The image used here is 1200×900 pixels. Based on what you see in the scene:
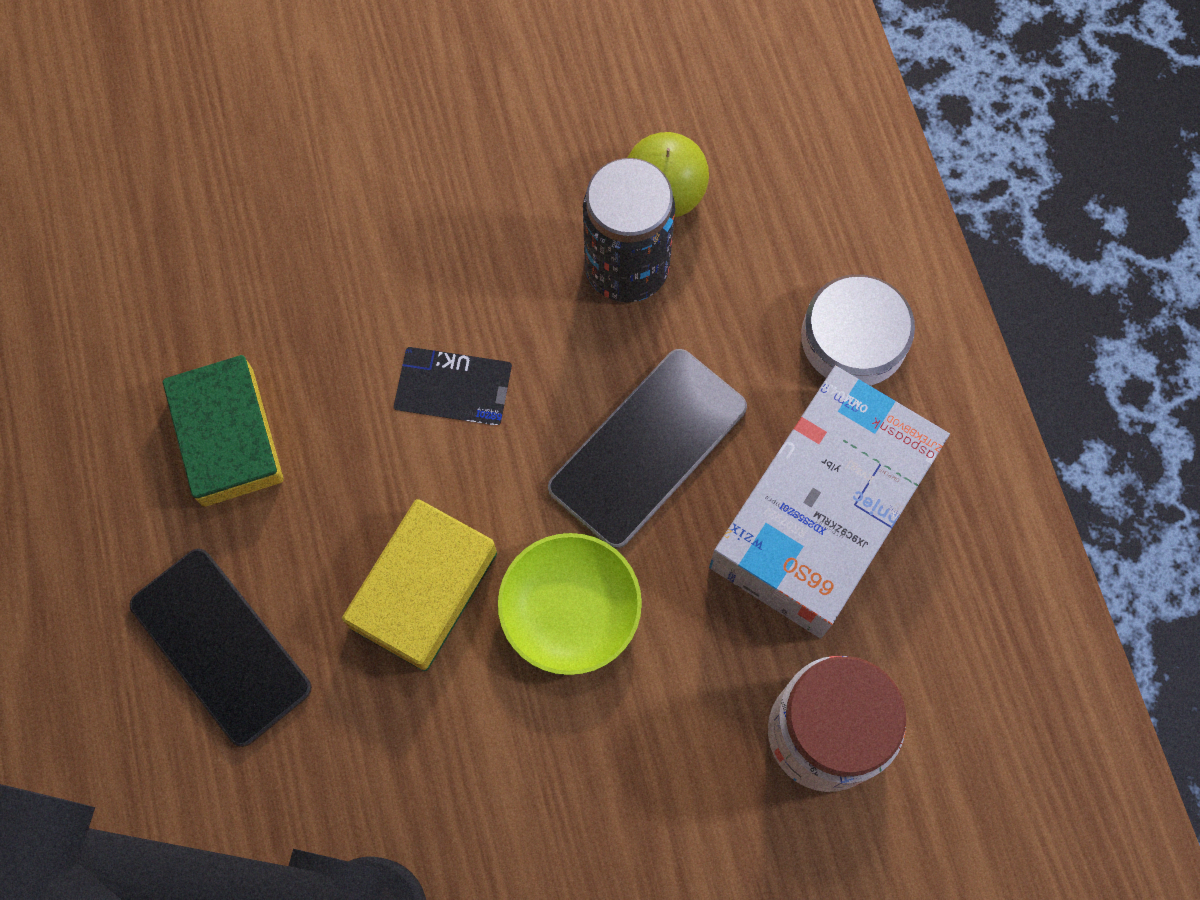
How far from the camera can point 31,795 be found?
518 mm

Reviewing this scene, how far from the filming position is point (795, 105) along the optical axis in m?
1.218

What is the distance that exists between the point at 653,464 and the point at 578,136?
0.973ft

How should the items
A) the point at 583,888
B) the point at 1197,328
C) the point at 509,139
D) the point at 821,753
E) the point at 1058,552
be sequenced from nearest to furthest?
the point at 821,753
the point at 583,888
the point at 1058,552
the point at 509,139
the point at 1197,328

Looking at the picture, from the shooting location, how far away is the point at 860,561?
3.410 feet

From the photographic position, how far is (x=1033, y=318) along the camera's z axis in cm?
198.0

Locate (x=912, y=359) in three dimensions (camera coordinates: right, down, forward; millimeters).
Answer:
(249, -72, 1148)

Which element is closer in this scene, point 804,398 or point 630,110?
point 804,398

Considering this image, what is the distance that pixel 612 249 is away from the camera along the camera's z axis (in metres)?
1.070

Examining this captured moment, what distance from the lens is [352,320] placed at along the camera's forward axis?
1160mm

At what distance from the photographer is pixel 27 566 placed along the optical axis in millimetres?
1099

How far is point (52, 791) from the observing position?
41.26 inches

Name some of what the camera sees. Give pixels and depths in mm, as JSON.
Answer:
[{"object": "can", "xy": [858, 328], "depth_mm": 1118}]

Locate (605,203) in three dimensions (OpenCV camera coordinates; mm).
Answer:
(4, -180, 1055)

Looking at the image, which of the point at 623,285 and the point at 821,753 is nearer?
the point at 821,753

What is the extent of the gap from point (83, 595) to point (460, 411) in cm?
31.7

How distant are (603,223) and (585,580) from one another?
267mm

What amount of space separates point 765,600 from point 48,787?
54.2 centimetres
